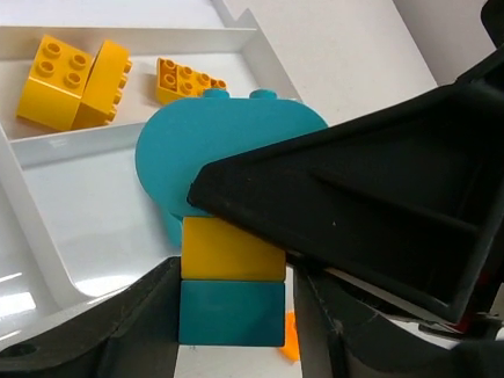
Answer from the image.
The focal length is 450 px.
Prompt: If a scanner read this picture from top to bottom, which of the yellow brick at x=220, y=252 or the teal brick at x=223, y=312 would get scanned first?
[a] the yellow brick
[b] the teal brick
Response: a

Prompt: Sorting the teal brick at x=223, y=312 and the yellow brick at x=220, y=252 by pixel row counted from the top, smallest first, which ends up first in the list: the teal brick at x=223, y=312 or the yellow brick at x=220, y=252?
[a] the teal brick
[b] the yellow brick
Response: b

